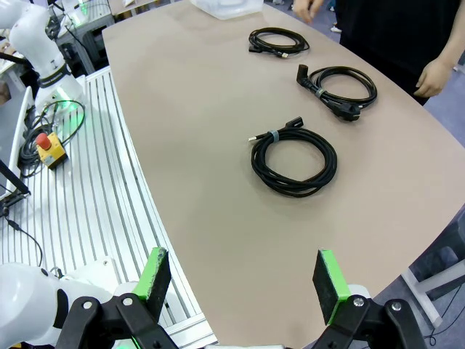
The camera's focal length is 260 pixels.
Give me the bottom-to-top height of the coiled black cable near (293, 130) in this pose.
roughly 2.1 cm
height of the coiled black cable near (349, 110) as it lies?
roughly 3.2 cm
